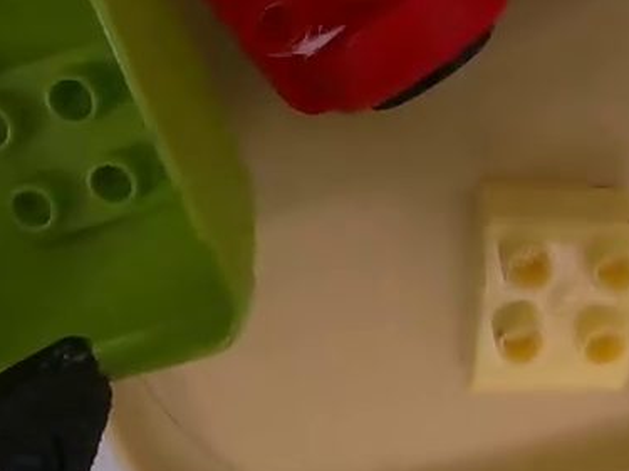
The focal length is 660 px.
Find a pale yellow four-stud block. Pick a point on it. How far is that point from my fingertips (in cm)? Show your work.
Where the fingertips would meet: at (416, 376), depth ≈ 9.5 cm
Pale yellow four-stud block: at (566, 292), depth ≈ 12.7 cm
Forward = object depth - fingertip depth = 12.7 - 9.5 = 3.2 cm
Right of the fingertips ≈ 2.9 cm
Down from the fingertips ≈ -0.4 cm
Total distance = √(forward² + right² + down²) = √(3.2² + 2.9² + (-0.4)²) = 4.3 cm
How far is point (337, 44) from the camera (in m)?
0.106
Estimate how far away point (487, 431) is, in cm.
16.1
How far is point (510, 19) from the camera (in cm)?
13.1
